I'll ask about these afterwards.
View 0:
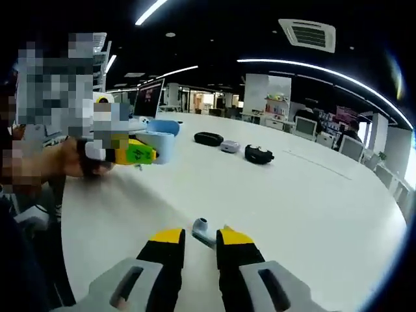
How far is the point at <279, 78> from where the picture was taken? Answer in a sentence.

The point at <279, 78> sits about 117 inches away.

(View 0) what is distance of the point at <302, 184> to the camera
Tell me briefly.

Estimated at 9 inches.

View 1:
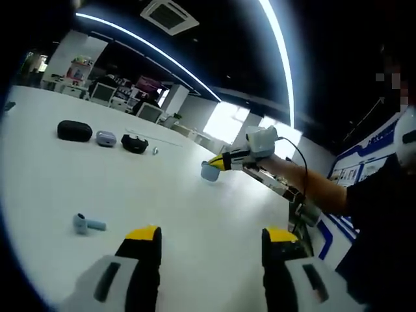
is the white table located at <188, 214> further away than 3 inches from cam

yes

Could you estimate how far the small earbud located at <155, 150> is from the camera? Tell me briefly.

14 inches from the camera.

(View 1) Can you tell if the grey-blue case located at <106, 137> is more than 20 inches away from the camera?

no

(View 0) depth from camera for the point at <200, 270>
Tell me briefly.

Roughly 4 inches.

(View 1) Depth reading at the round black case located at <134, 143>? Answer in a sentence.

I'd say 11 inches.

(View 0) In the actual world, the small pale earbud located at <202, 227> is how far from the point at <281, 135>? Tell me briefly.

approx 29 inches

